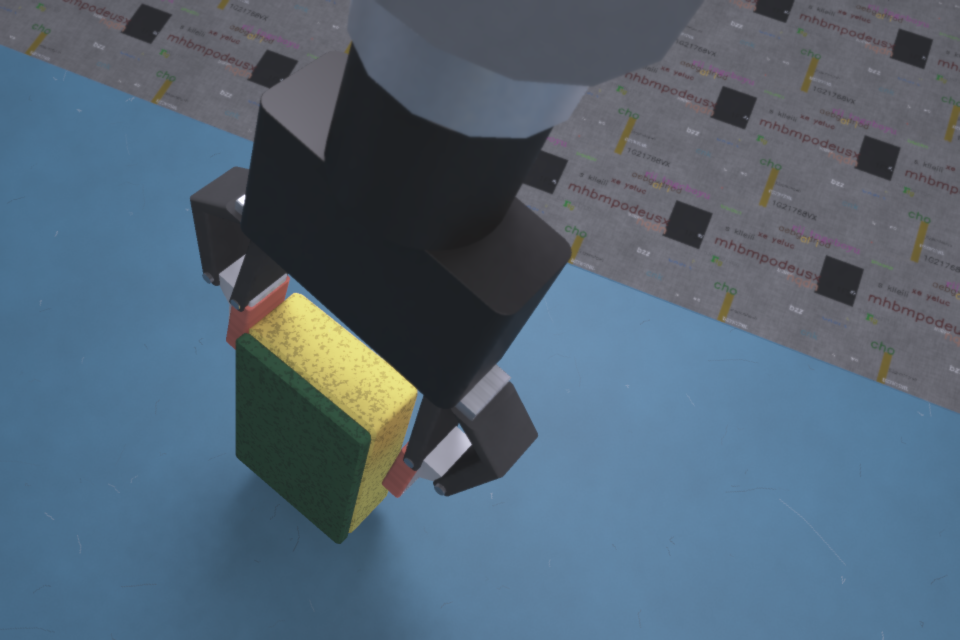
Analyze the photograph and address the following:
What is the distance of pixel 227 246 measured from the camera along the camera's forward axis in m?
0.366

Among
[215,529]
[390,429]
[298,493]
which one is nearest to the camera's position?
[390,429]

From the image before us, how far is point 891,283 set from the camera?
151.1 cm

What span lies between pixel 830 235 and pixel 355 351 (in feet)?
4.298

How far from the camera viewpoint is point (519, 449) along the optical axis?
0.334 metres

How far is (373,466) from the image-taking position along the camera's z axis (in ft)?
1.316

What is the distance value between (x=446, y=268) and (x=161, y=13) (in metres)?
1.621

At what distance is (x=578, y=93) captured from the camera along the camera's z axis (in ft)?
0.721

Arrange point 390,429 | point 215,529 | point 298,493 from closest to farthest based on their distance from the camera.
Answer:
1. point 390,429
2. point 298,493
3. point 215,529

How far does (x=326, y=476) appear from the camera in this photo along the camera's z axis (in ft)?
1.332

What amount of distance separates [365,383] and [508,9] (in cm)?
22.5

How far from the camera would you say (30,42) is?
167.2cm

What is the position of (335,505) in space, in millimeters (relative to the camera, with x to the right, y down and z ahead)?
(-61, 79, 419)

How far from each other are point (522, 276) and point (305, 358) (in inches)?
5.45

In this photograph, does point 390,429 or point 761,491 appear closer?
point 390,429

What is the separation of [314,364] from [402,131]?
17.2 cm

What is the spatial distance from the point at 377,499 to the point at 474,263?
212 millimetres

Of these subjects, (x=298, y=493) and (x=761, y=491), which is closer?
(x=298, y=493)

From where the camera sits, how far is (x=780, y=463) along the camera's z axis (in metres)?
0.490

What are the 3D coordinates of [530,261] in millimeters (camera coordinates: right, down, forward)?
(14, -16, 274)

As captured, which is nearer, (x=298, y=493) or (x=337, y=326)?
(x=337, y=326)

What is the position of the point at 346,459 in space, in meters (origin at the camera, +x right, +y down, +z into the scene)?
(-0.052, 0.054, 0.383)

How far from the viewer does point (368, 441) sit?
1.210 feet
